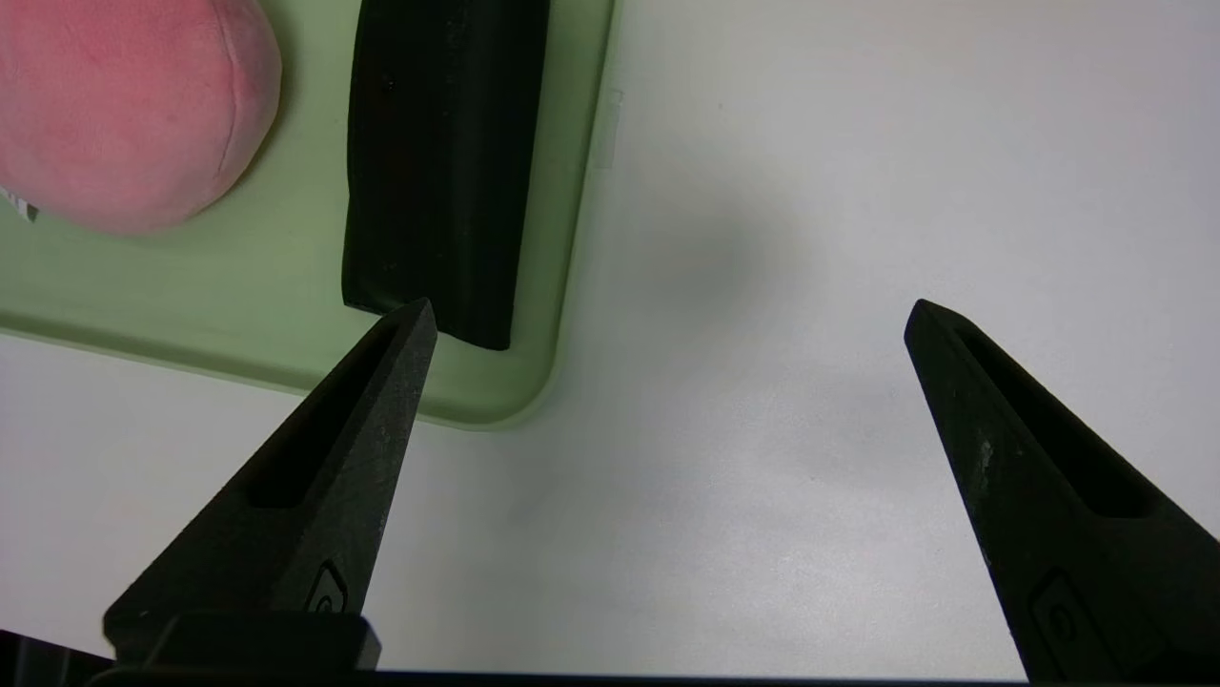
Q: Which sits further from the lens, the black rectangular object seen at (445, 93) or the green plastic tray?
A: the green plastic tray
